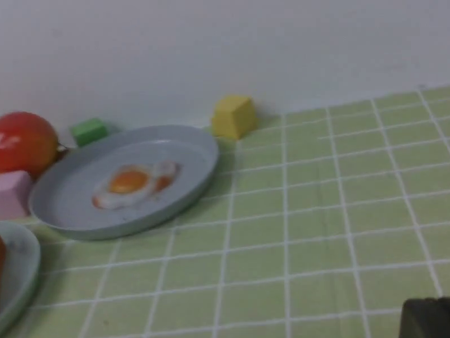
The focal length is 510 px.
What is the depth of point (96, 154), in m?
0.570
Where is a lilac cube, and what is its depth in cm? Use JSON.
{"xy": [6, 194], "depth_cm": 49.6}
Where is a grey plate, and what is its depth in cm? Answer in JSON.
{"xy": [151, 145], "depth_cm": 57.1}
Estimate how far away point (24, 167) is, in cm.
52.8
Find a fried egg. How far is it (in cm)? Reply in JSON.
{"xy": [137, 182], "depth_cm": 50.3}
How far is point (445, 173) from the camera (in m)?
0.423
